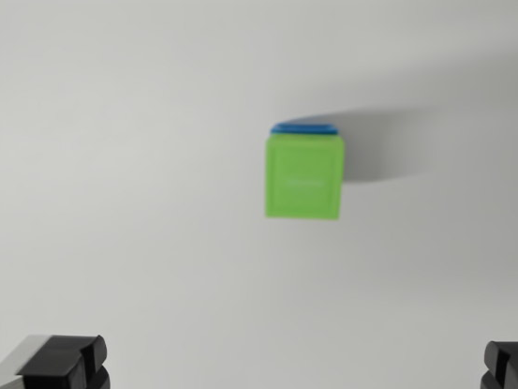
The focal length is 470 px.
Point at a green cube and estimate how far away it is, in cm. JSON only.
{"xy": [304, 163], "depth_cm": 32.5}
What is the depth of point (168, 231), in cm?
44.5
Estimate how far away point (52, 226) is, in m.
0.444
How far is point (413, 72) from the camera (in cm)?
40.3
